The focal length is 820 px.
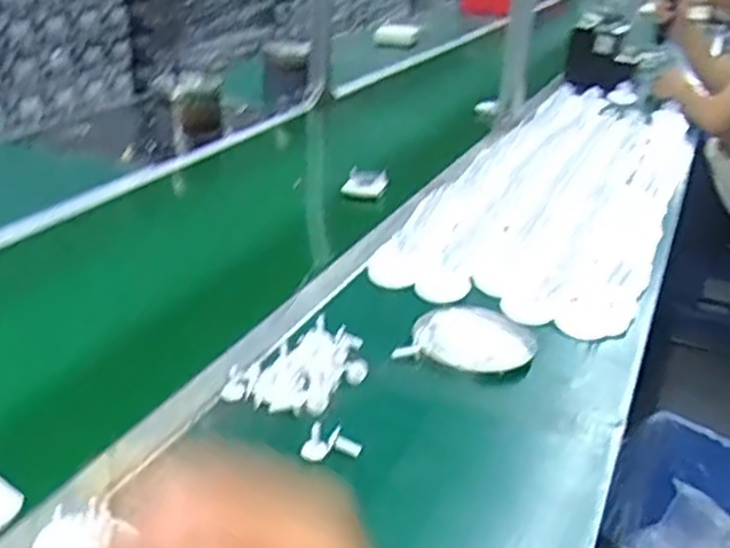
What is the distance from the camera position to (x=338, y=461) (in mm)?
680

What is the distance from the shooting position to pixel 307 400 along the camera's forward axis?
0.745m

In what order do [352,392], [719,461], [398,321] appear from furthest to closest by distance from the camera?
1. [719,461]
2. [398,321]
3. [352,392]

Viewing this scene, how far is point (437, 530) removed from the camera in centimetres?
60.7

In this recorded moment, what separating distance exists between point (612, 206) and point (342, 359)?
0.899 metres

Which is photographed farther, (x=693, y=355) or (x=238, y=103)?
(x=693, y=355)

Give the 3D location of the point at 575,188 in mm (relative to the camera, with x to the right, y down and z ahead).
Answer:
(396, -161, 1545)

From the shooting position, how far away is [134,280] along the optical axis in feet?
6.129

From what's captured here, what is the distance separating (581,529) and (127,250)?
140.4cm

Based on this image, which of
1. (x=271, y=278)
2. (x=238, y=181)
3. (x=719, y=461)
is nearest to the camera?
(x=719, y=461)

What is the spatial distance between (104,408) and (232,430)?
55.32 inches

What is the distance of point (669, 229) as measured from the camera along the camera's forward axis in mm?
1218

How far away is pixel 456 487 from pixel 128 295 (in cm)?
137.8

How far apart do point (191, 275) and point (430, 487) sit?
4.329 ft

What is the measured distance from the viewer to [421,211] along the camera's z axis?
119.5cm

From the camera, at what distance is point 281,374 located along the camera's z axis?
782 mm

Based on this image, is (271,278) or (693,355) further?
(693,355)

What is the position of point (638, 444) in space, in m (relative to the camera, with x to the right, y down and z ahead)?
(0.517, 0.321, 1.553)

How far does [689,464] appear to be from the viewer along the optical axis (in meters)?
1.509

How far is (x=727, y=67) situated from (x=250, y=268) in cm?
139.3

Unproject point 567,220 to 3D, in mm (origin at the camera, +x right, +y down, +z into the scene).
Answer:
(380, -100, 1540)

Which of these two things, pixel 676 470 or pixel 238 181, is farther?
pixel 238 181

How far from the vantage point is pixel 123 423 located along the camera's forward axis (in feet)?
6.567
